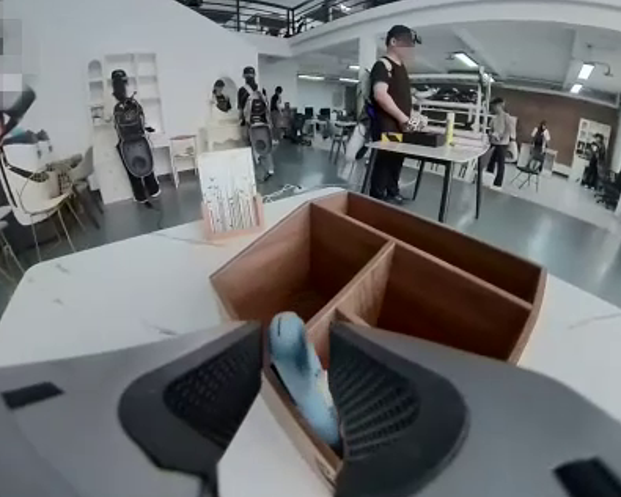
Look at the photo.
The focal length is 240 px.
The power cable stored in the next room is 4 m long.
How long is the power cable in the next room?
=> 4 m
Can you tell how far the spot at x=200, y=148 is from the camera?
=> 10.9 feet
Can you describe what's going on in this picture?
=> A gripper with dark fingertips holds a light blue object at a brown divided box on a white table. Behind it is a large, bright room with a grey floor, where a person in a dark cap stands at another table and more people are farther back.
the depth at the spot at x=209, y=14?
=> 11.6 feet
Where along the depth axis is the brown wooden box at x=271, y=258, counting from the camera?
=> 0.7 feet
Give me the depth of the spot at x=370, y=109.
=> 5.4 feet
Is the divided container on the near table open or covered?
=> It is open at the top, with no cover over its compartments.
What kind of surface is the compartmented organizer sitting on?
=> A white tabletop
